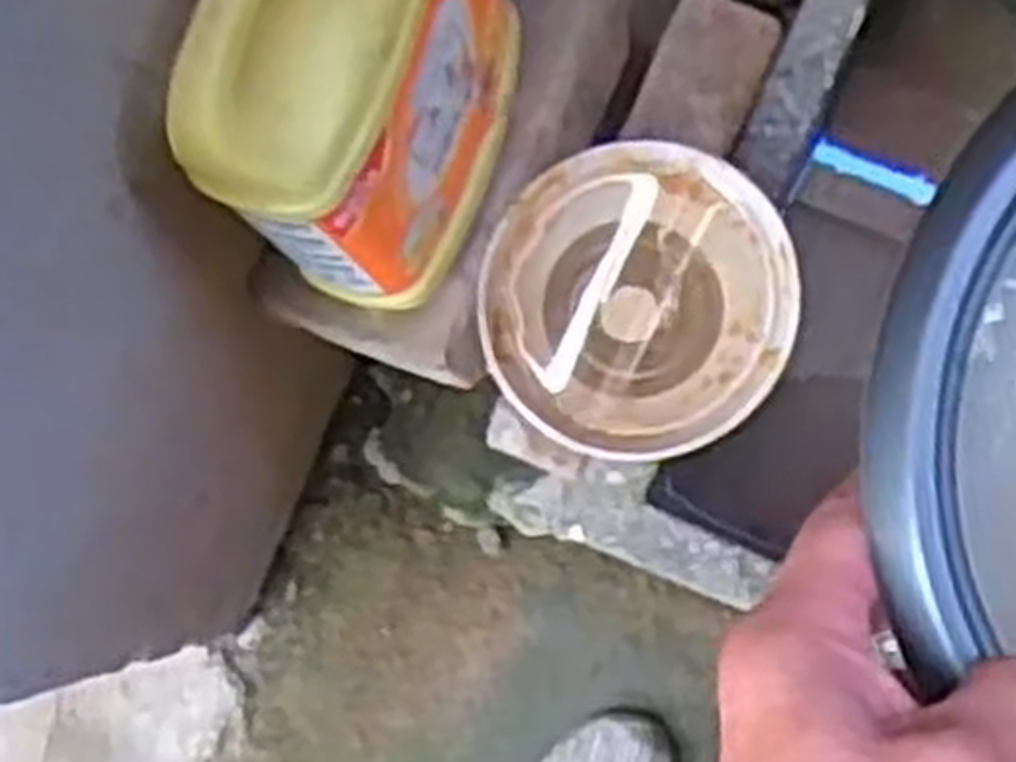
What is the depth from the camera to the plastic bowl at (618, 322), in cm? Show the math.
Edge pixels: (476, 302), (800, 302)
Real size across the view ≈ 15.0 cm
Size in the image = 800 − 476 = 324 px
Focal length ≈ 1570 px
Distance = focal length × real size / size in the image = 1570 × 15.0 / 324 = 72.7 cm
